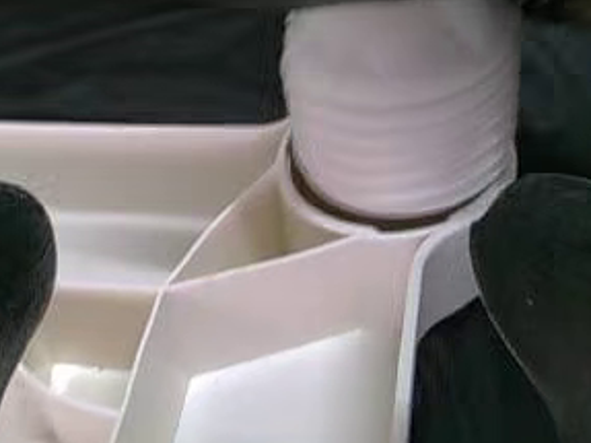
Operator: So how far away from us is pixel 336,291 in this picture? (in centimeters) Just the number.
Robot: 19.1
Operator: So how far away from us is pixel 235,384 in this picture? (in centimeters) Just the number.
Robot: 18.4
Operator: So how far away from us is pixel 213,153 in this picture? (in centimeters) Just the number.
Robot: 21.8
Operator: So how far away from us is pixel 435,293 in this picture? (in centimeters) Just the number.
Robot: 19.5
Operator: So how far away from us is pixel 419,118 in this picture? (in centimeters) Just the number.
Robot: 17.6
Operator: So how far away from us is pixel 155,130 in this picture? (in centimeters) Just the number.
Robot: 22.2
